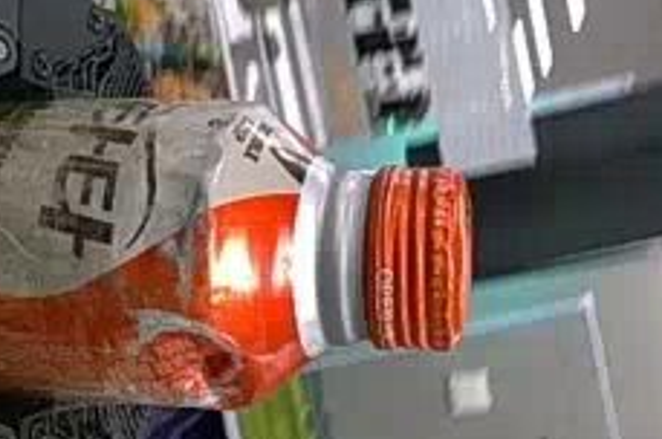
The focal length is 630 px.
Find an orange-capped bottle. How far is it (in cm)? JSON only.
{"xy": [122, 249], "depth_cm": 11.7}
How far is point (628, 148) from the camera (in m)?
1.28
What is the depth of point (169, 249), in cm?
11.5
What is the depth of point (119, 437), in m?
0.15
